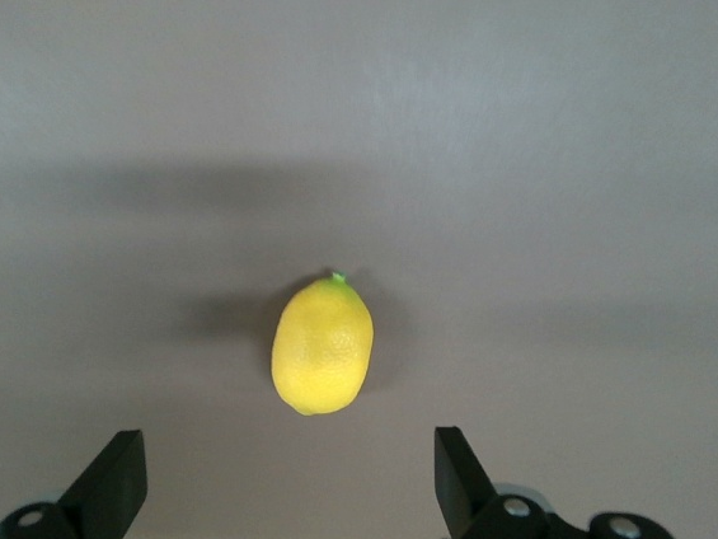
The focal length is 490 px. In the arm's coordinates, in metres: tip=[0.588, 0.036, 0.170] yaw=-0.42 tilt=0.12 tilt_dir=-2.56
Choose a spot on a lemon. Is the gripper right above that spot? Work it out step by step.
Lemon: pixel (324, 336)
Spot straight below the gripper: (316, 314)
Error right in the image ≈ 0.005 m
Error up in the image ≈ -0.011 m
Image right, in the arm's axes = (cos(yaw), sin(yaw)) = (cos(-0.42), sin(-0.42)) = (0.913, -0.408)
Image up, in the arm's axes = (-sin(yaw), cos(yaw)) = (0.408, 0.913)
Move = error right · image right + error up · image up = 0.005 · (0.913, -0.408) + (-0.011) · (0.408, 0.913) = (0.000, -0.012) m
Target = tip + move = (0.588, 0.036) + (0.000, -0.012) = (0.588, 0.024) m
Length of the move = √(0.000² + (-0.012)²) = 0.012 m
Lined up (within 0.02 m)? 0.012 < 0.02, so yes
